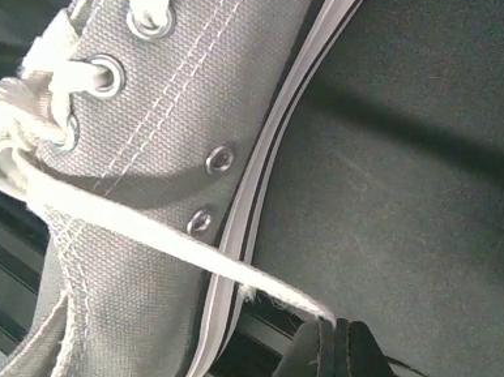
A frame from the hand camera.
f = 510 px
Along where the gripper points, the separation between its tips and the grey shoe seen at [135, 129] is 3.6 centimeters.
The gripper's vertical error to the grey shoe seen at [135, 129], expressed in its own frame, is 2.9 centimeters up.
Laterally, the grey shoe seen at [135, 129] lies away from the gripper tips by 4.6 centimeters left.
